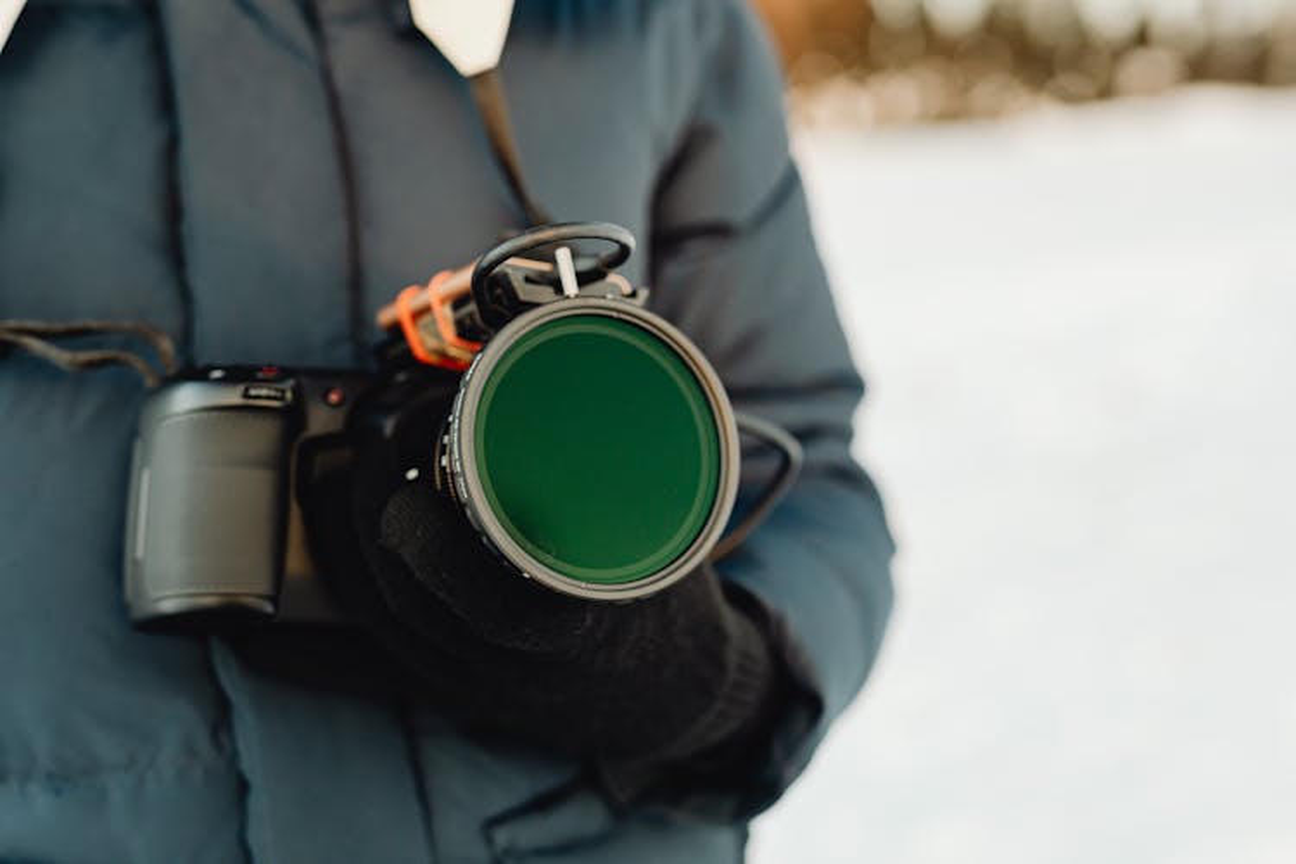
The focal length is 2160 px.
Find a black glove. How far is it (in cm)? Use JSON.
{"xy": [560, 645], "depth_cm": 64.0}
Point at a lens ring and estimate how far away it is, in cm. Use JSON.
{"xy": [479, 491], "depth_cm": 59.3}
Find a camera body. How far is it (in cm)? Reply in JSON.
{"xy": [232, 495], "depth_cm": 66.1}
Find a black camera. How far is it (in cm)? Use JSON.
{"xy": [457, 420], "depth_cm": 59.6}
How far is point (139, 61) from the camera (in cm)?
70.9
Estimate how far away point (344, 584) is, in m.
0.674
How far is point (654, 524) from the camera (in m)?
0.621
